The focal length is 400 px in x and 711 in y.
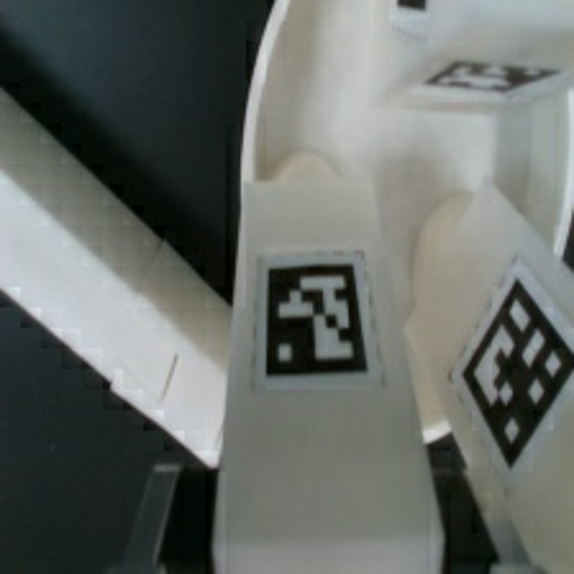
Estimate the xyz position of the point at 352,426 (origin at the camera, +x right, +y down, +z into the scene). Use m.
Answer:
(0.010, 0.014, 0.068)

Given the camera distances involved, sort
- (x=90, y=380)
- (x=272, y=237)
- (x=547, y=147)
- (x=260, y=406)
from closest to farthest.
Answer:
(x=260, y=406)
(x=272, y=237)
(x=547, y=147)
(x=90, y=380)

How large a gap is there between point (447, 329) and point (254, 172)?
0.066 meters

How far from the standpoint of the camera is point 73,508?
17.8cm

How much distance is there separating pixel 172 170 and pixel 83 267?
0.039 m

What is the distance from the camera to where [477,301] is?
117 mm

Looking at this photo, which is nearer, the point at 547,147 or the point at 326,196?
the point at 326,196

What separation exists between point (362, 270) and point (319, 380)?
2.1 cm

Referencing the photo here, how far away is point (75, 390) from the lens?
167 mm

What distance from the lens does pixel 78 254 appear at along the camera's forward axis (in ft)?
0.410

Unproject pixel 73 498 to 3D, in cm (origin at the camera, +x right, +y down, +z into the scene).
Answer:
(-9.5, 5.3, 17.7)

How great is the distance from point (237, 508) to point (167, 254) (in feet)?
0.326

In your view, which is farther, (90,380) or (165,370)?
(90,380)

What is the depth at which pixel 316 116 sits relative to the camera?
0.471 ft

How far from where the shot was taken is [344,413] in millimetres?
70

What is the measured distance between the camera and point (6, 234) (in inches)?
4.82

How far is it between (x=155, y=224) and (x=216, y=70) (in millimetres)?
41

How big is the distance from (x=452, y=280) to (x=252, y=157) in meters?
0.066

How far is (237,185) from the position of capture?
0.505 ft

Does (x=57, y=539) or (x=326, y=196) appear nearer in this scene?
(x=326, y=196)

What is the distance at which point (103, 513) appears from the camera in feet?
0.588

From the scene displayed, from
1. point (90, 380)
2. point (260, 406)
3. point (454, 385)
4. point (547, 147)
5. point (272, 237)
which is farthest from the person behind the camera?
point (90, 380)

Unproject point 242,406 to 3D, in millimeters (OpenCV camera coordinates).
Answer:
(-9, 12, 71)
